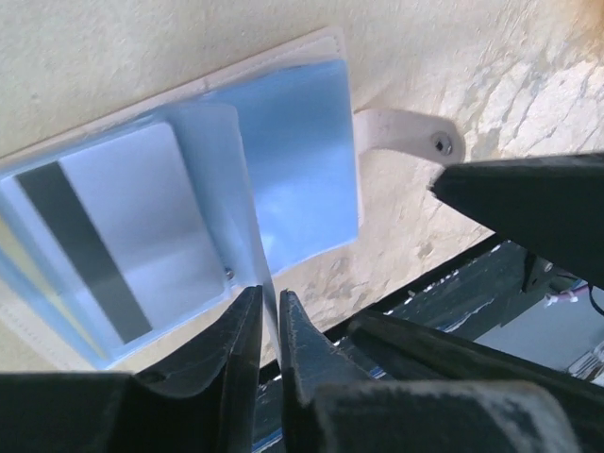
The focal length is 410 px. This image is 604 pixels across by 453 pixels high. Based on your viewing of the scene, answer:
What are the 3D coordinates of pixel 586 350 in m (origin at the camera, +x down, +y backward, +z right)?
(0.212, -0.695, 0.486)

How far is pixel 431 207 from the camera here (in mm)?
257

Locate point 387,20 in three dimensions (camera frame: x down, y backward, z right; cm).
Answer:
(-8.6, -17.0, 3.6)

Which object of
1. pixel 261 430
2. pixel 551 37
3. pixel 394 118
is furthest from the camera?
pixel 551 37

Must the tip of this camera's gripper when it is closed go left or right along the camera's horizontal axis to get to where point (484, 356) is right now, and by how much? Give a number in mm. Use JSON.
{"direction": "right", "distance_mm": 48}

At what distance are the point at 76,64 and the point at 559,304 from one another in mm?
530

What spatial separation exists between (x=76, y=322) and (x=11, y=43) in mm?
104

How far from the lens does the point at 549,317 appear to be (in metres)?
0.485

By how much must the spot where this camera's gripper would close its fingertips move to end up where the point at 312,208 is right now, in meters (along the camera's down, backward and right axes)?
(-0.034, -0.040, 0.016)

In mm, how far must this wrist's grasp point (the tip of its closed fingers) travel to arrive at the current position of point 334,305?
116

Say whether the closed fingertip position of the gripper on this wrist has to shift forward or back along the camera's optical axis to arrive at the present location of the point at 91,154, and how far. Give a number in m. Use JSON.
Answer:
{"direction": "back", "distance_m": 0.018}

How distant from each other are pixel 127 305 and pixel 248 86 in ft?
0.333

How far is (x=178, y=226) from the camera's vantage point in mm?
163

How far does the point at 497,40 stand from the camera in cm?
21.0

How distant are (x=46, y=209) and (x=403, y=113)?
0.482 ft

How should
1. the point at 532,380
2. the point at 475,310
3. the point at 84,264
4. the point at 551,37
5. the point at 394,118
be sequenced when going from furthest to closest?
the point at 475,310, the point at 551,37, the point at 394,118, the point at 84,264, the point at 532,380

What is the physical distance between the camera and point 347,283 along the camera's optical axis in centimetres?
25.2

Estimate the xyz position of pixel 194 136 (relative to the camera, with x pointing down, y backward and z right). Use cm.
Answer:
(-3.1, -14.1, -3.7)

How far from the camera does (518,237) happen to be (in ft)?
0.408

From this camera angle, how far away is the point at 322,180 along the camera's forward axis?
18.1 cm

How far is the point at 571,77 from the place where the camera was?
0.262m

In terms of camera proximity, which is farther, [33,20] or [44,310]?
[44,310]

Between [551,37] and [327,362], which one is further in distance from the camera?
[551,37]

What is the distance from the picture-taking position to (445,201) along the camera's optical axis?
0.131 meters

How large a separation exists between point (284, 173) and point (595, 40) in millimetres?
227

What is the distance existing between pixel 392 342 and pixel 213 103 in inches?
3.84

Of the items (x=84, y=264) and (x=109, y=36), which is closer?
(x=109, y=36)
